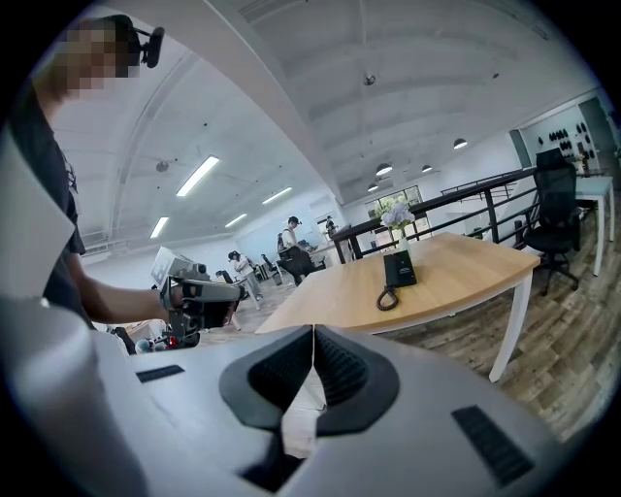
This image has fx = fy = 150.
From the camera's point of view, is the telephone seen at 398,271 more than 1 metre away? No
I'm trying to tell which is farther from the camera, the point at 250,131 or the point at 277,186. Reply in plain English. The point at 277,186 is the farther one.
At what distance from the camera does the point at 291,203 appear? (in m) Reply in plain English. That's 5.68 metres.
